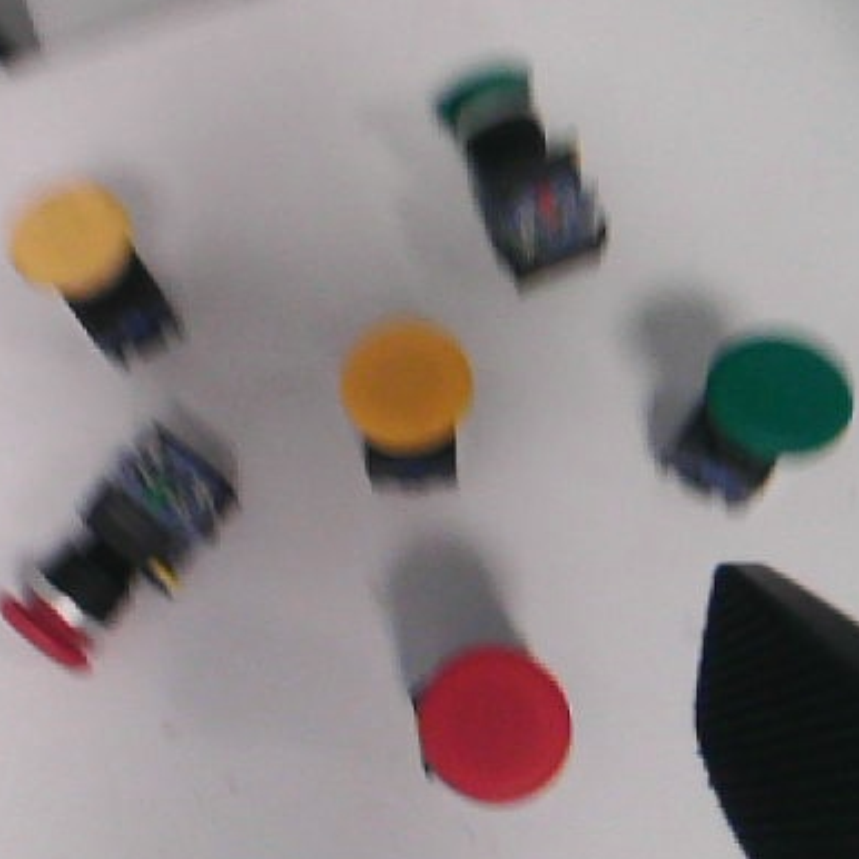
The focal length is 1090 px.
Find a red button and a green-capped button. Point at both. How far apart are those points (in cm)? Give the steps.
Red button: pixel (492, 713), depth ≈ 28.4 cm
Green-capped button: pixel (779, 397), depth ≈ 30.4 cm
Difference in the image plane ≈ 11.5 cm
Depth difference = 30.4 - 28.4 = 2.0 cm
Straight-line distance = √(difference in the image plane² + depth difference²) = √(11.5² + 2.0²) = 11.7 cm
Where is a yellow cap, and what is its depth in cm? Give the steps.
Location: (408, 383)
Edges: (375, 446), (435, 327)
Size in the image = √((435 - 375)² + (446 - 327)²) = 133 px
Real size ≈ 4.0 cm
Depth = focal length × real size / size in the image = 1090 × 4.0 / 133 = 32.8 cm
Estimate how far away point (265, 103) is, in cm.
44.1
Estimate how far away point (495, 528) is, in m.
0.374
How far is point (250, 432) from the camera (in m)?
0.392
